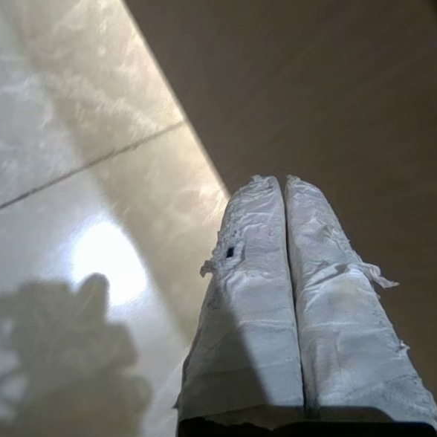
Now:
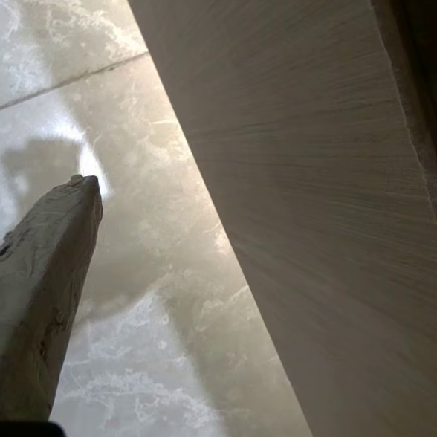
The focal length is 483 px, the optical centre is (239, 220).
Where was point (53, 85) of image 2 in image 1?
[84, 165]
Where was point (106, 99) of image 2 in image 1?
[132, 174]
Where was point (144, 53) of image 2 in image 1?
[164, 130]
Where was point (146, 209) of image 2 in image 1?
[176, 272]
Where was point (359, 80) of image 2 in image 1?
[398, 29]
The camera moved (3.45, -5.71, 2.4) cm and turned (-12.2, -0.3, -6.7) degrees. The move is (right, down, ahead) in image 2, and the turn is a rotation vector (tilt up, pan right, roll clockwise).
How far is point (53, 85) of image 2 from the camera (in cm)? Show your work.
Match in image 1: (84, 165)
Lens distortion: small
Corrected for the turn = (84, 165) rotated by (12.2, 0.3, 6.7) degrees = (93, 38)
Disparity in y = 38 - 85 = -47 px
Pixels from centre = 38 - 220 = -182 px
Depth = (focal length * move down - pixels from centre * move ahead) / disparity = (483 * (-5.71) - (-182) * 2.4) / (-47) = (-2757.93 - (-436.8)) / (-47) = -2321.13 / (-47) = 49.4 cm
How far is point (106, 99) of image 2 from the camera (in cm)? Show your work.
Match in image 1: (132, 174)
Lens distortion: small
Corrected for the turn = (132, 174) rotated by (12.2, 0.3, 6.7) degrees = (142, 54)
Disparity in y = 54 - 99 = -45 px
Pixels from centre = 54 - 220 = -166 px
Depth = (focal length * move down - pixels from centre * move ahead) / disparity = (483 * (-5.71) - (-166) * 2.4) / (-45) = (-2757.93 - (-398.4)) / (-45) = -2359.53 / (-45) = 52.4 cm
